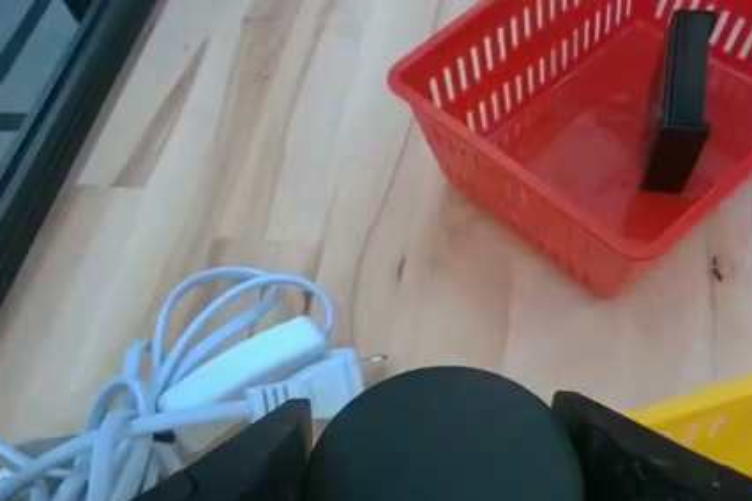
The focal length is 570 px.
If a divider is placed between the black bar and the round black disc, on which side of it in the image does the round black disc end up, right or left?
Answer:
Left.
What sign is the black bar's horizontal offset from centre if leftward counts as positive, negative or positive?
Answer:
Negative.
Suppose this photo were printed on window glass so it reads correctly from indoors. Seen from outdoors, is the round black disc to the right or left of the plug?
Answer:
Left.
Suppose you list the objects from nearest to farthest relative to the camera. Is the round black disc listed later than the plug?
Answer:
No.
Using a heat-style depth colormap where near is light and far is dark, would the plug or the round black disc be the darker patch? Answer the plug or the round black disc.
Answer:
The plug.
